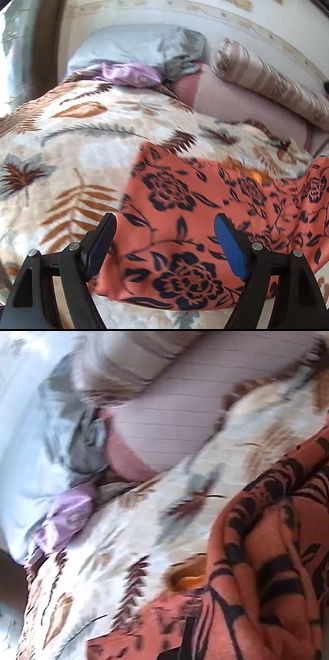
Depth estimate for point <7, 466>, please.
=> around 97.3 centimeters
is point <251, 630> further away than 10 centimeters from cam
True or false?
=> false
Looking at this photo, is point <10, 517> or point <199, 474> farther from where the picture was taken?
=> point <10, 517>
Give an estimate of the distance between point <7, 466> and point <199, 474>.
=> around 76.5 centimeters
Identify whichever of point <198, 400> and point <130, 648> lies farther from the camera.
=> point <198, 400>
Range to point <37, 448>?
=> around 81.9 centimeters
